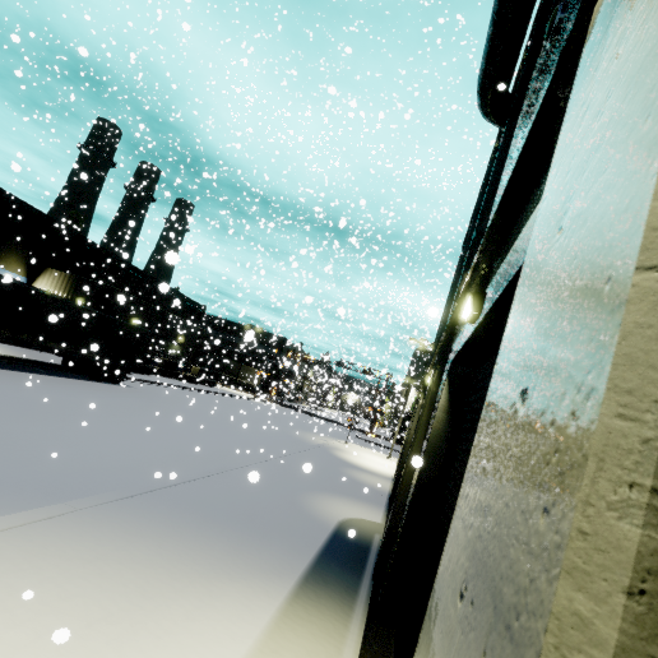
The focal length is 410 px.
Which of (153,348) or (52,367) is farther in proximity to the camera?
(153,348)

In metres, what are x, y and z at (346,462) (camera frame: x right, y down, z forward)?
(0.99, 7.63, 22.66)

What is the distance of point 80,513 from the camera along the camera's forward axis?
670 cm

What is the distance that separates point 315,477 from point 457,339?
10.5 metres

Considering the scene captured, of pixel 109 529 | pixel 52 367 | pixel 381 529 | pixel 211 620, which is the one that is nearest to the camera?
pixel 211 620

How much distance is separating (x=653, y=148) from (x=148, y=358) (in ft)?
137

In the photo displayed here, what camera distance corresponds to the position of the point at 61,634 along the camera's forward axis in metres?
3.45

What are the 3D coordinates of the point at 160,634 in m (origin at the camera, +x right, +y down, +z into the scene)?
(-1.88, 3.42, 4.40)

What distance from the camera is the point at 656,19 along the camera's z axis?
83cm

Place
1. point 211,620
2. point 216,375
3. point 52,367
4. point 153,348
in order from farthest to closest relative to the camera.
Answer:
1. point 216,375
2. point 153,348
3. point 52,367
4. point 211,620

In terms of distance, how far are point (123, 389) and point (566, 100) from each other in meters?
27.3

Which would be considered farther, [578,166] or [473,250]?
[473,250]

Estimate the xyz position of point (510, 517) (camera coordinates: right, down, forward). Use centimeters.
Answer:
(35, 36, 75)

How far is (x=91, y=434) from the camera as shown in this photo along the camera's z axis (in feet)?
42.0

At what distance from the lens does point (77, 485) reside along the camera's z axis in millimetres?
8501

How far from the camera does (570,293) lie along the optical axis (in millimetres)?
818

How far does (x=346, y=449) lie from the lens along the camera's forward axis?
29.2 metres

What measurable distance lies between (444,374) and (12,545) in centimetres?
725

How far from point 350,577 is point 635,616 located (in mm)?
8290

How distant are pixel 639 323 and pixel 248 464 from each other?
1469cm

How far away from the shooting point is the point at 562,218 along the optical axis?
1089 mm

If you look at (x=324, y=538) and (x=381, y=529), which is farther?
(x=381, y=529)

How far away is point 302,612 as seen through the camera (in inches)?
225
